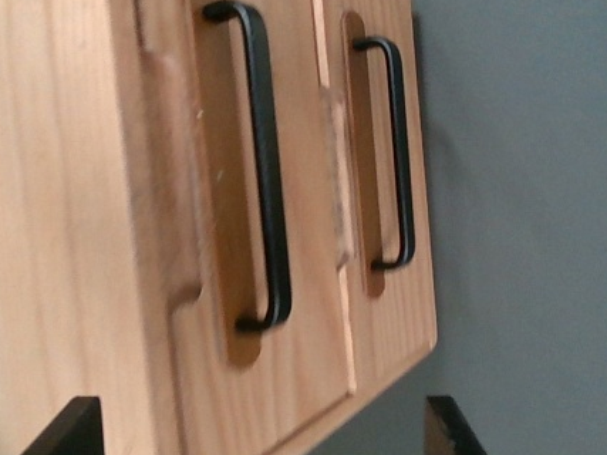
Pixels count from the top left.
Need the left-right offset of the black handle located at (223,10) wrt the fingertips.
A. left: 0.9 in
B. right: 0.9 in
A.
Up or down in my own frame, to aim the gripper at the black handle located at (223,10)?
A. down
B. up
B.
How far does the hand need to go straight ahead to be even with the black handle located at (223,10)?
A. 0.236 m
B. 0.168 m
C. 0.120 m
C.
